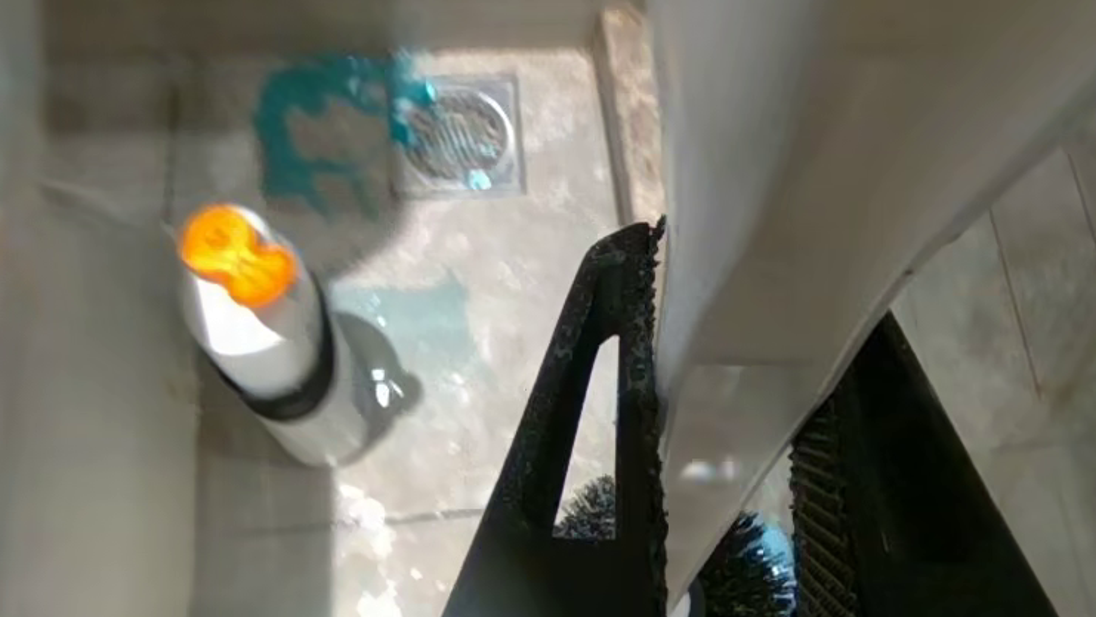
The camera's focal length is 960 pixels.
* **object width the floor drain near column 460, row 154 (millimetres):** 85
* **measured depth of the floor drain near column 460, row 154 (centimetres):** 73.3
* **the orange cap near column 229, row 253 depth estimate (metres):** 0.404
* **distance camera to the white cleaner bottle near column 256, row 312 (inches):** 16.6
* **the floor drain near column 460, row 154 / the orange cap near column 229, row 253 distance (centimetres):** 34.6
